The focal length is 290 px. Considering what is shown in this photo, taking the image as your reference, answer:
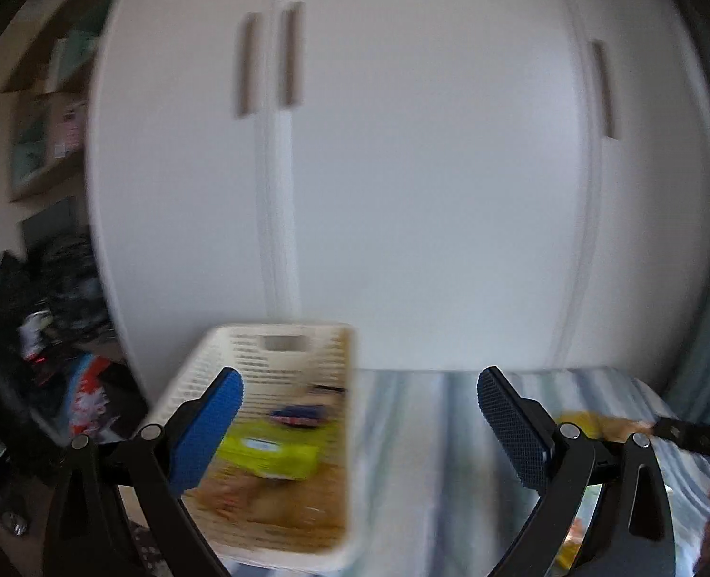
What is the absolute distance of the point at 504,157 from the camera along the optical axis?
0.978ft

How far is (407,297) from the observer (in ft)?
1.266

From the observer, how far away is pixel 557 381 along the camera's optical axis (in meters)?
0.370

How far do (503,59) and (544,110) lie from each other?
0.269 feet

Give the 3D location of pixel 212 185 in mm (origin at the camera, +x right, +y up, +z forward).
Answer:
(-201, 144, 362)

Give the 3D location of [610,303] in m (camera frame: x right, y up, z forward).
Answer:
(0.410, -0.023, 0.338)

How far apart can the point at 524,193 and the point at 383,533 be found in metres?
0.409

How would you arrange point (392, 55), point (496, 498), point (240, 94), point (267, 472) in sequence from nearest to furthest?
point (267, 472)
point (496, 498)
point (392, 55)
point (240, 94)

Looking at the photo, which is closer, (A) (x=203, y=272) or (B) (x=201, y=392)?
(B) (x=201, y=392)

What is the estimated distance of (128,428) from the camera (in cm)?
62.8

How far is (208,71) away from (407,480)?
58.1 cm

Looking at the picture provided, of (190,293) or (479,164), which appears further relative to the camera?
(190,293)

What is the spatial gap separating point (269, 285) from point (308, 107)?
0.811ft

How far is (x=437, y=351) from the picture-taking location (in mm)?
410

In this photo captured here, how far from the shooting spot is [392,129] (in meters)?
0.308

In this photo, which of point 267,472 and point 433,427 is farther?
point 433,427

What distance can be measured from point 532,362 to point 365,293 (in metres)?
0.291

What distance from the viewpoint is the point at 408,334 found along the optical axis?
1.335 feet

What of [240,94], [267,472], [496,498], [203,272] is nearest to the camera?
[267,472]

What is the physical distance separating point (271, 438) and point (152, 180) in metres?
0.422

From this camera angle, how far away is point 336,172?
338 mm

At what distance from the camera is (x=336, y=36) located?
0.872 ft

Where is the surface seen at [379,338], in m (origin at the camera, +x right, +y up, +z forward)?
(0.034, -0.072, 0.416)
